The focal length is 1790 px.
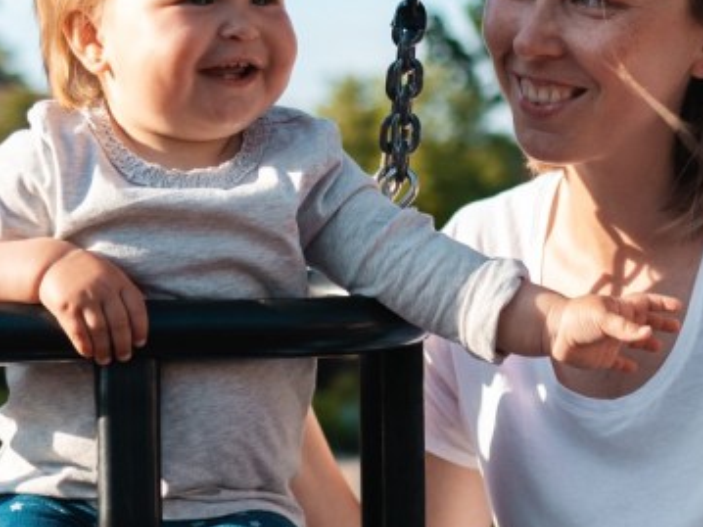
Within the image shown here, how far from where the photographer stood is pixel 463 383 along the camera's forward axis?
2499 millimetres

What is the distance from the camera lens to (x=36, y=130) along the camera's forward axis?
2037 millimetres

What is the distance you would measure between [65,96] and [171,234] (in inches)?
8.9

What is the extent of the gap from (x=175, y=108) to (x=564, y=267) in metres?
0.68

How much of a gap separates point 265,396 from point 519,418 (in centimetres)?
47

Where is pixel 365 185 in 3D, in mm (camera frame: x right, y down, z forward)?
(16, -93, 2127)

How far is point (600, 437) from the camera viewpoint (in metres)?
2.23

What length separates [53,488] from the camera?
1.99 m

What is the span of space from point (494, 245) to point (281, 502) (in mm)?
664

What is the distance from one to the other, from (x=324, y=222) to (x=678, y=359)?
0.46 meters

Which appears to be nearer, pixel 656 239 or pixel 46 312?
pixel 46 312

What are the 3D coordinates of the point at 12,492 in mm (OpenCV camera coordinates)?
(-370, 251, 2014)

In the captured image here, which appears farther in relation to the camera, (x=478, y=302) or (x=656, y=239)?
(x=656, y=239)

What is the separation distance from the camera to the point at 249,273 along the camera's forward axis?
2052mm

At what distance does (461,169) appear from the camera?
1382cm

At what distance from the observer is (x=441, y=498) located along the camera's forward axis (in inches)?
102

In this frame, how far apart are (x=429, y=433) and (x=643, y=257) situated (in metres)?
0.43

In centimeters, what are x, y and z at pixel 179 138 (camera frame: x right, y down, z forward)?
(-20, -14, 206)

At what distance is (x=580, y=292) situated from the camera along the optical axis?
238 cm

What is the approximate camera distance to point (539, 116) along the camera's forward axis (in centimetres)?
222
